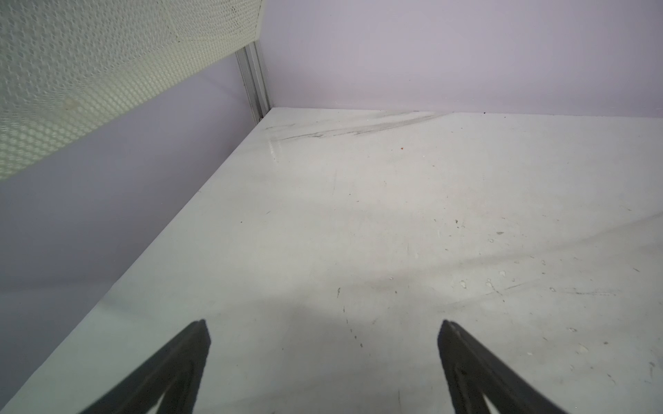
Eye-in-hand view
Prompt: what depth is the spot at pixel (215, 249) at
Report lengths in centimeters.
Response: About 22.9cm.

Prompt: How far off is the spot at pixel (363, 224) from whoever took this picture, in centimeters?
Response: 23.1cm, roughly.

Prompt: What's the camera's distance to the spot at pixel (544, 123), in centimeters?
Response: It's 31.6cm away.

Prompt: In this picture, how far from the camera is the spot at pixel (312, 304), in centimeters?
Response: 18.3cm from the camera.

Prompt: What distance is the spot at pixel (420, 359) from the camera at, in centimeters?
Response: It's 15.1cm away.

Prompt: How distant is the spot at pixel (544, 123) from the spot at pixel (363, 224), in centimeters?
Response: ~29.9cm

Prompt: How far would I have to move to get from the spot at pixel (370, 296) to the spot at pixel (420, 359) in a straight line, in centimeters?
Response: About 4.9cm, straight-line.

